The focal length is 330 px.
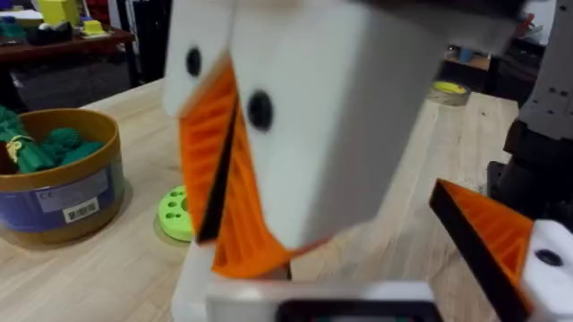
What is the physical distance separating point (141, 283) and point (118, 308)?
28 millimetres

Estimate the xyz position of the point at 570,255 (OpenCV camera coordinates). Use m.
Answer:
(0.078, 0.025, 0.088)

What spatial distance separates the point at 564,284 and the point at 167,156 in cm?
48.8

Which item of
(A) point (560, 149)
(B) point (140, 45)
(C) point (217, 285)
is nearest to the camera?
(C) point (217, 285)

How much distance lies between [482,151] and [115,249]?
60.5 centimetres

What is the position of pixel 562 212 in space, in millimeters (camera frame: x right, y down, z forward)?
(341, 59, 398)

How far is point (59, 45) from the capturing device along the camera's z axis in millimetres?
1247

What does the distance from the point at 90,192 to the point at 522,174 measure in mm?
497

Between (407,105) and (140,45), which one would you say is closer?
(407,105)

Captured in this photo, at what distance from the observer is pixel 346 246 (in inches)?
14.78

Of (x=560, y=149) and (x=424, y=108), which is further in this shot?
(x=424, y=108)

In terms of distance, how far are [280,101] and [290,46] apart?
1.4 cm

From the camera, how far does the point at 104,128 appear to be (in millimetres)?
394

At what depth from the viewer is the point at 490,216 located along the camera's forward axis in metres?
0.11

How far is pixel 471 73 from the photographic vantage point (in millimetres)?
1813

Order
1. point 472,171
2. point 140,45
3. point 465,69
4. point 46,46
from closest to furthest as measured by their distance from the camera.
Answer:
point 472,171
point 46,46
point 465,69
point 140,45

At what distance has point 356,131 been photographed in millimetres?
78

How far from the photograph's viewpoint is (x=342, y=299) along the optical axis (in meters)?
0.09

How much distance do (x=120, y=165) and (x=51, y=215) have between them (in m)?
0.08

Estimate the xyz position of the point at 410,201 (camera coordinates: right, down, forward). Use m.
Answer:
(0.176, 0.052, 0.453)

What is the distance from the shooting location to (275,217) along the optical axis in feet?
0.30

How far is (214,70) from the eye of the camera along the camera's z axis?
0.12m

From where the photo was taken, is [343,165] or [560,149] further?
[560,149]
